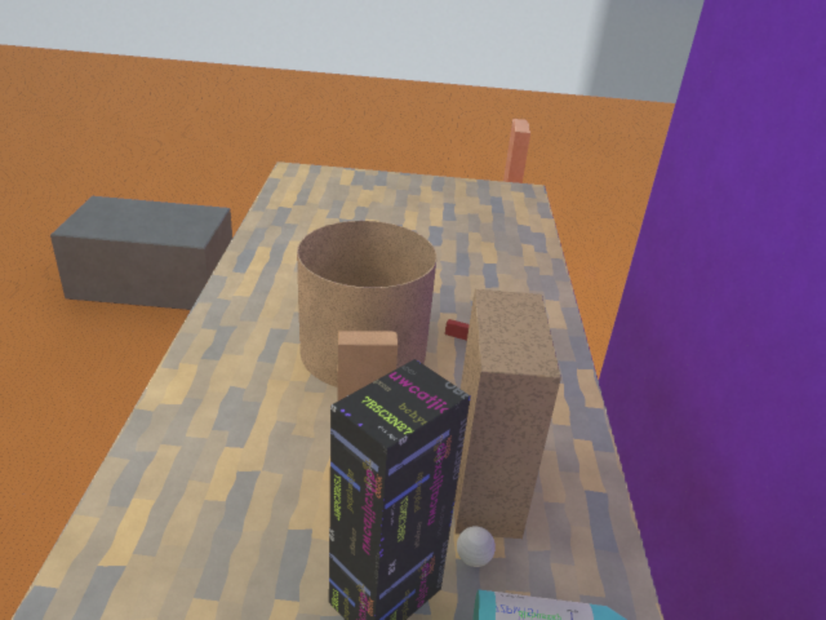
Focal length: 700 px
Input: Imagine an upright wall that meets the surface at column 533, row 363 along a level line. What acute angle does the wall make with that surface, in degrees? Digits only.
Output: 90
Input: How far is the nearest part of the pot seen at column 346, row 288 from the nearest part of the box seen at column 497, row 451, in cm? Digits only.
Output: 12
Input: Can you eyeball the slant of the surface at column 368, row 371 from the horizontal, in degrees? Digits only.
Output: 90
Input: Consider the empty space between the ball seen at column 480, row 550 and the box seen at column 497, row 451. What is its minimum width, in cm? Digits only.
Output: 1
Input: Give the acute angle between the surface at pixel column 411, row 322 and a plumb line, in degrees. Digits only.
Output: 1
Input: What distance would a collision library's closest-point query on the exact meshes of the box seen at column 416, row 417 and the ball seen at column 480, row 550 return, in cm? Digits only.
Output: 3
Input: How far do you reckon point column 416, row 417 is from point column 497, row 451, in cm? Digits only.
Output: 18
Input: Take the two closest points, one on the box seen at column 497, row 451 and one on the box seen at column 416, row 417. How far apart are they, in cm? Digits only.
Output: 6
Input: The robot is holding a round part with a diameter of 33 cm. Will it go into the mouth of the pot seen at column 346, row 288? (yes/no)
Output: no
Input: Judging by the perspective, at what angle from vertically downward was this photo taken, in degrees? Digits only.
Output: 57
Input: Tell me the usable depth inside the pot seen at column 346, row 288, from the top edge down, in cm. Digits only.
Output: 16
